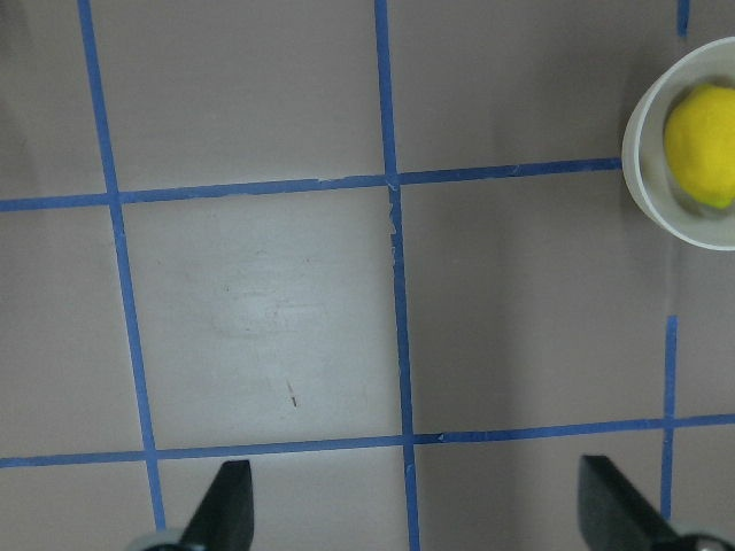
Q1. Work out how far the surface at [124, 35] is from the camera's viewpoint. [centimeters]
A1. 43.4 centimeters.

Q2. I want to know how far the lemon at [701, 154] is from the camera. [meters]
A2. 0.397 meters.

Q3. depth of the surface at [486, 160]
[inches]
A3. 17.7 inches.

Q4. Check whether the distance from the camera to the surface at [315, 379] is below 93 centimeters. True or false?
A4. True.

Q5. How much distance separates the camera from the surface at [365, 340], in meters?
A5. 0.478 meters.

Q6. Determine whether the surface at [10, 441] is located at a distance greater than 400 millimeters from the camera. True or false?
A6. True.

